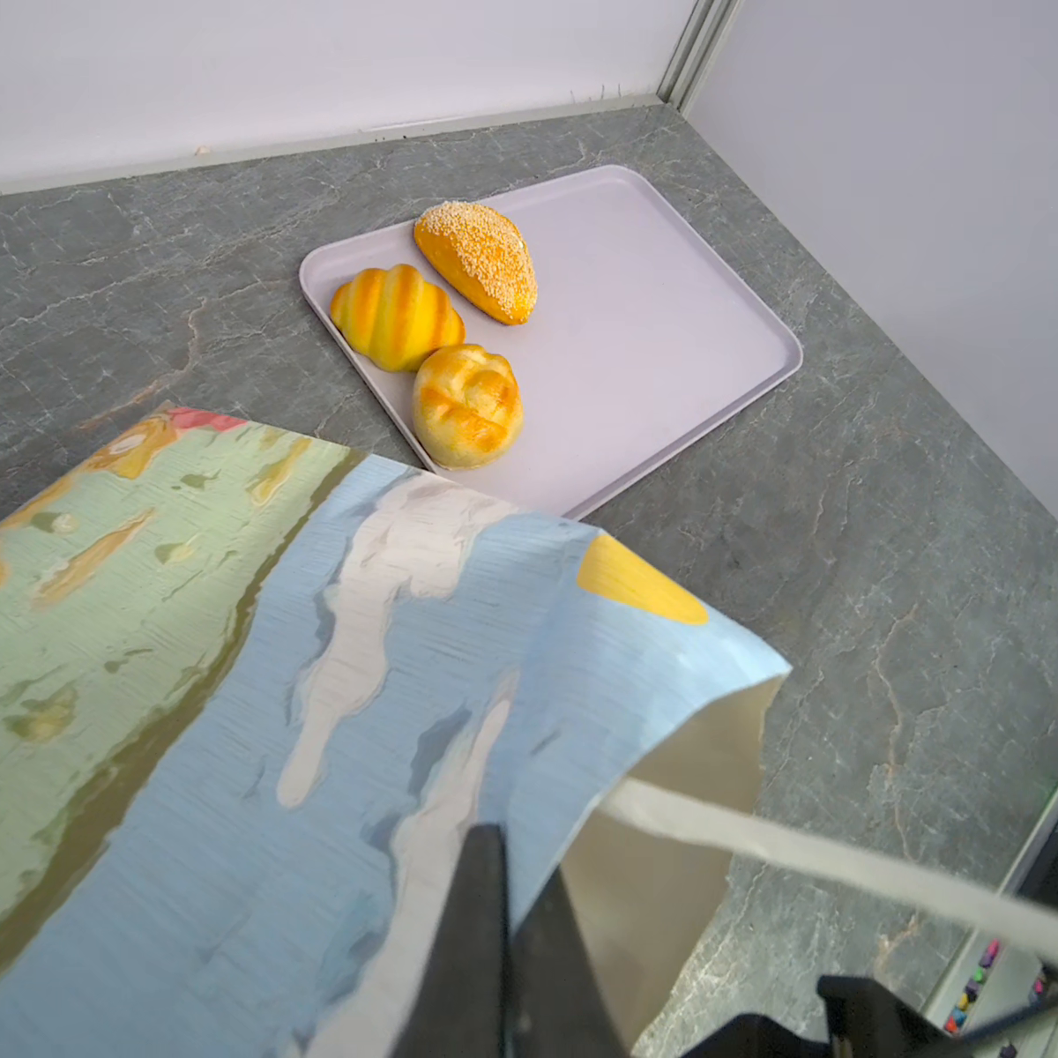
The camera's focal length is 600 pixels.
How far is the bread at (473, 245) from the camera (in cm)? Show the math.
True span ≈ 10.6 cm
Opposite edges: (432, 207), (535, 303)
Apparent span = √((535 − 432)² + (303 − 207)²) = 141 px
Distance from the camera = focal length × true span / apparent span = 600 × 10.6 / 141 = 45.1 cm
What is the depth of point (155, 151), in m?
0.466
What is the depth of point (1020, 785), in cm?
41.6
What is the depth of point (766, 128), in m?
0.674
